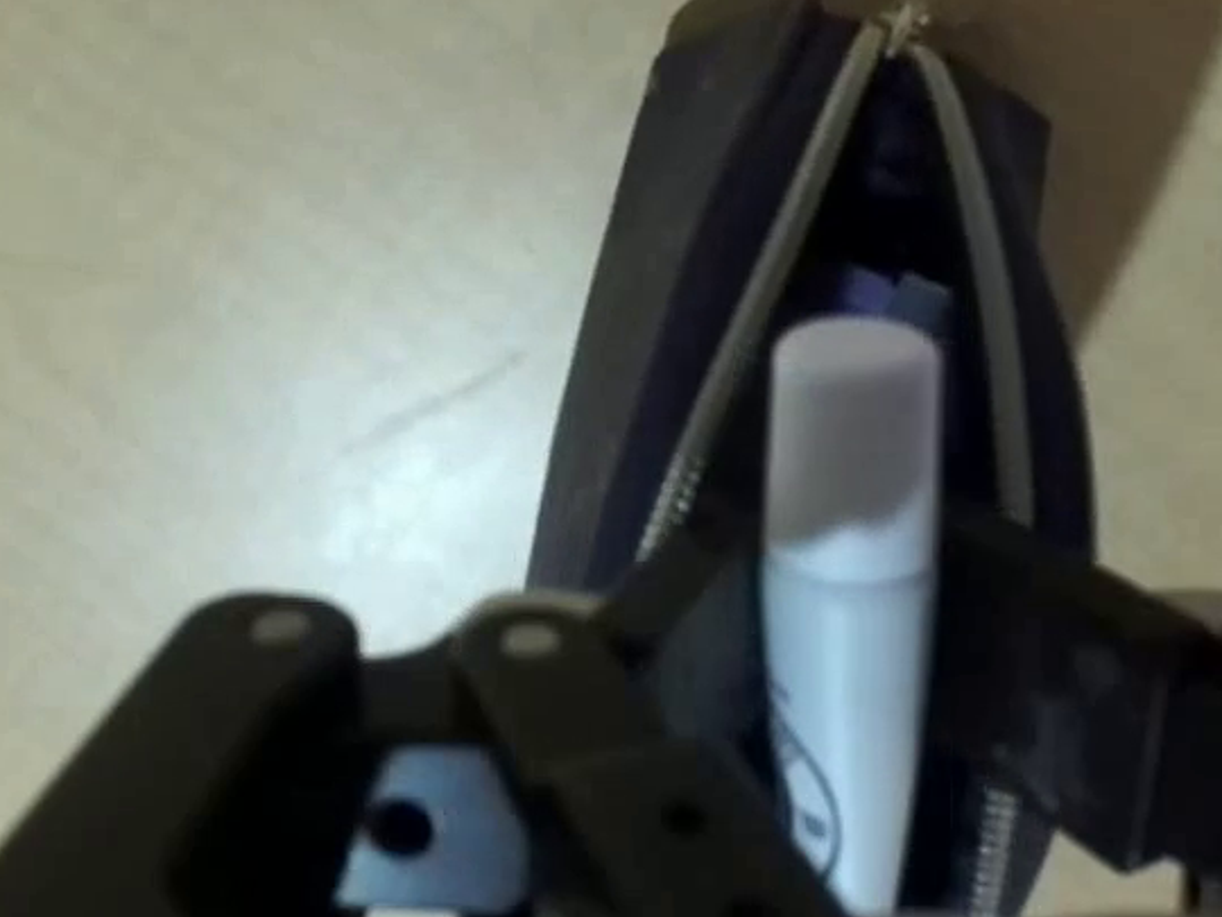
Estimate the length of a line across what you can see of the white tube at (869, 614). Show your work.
Real size ~ 1.6 cm
Edge pixels: (762, 610), (934, 618)
Size in pixels = sqrt((934 - 762)**2 + (618 - 610)**2) = 172 px
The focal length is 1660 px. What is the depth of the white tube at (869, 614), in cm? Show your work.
Distance = focal length * real size / size in pixels = 1660 * 1.6 / 172 = 15.4 cm
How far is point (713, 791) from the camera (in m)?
0.10
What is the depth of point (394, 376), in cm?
29.3
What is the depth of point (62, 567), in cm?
32.2
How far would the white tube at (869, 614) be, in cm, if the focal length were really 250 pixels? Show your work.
Distance = focal length * real size / size in pixels = 250 * 1.6 / 172 = 2.3 cm
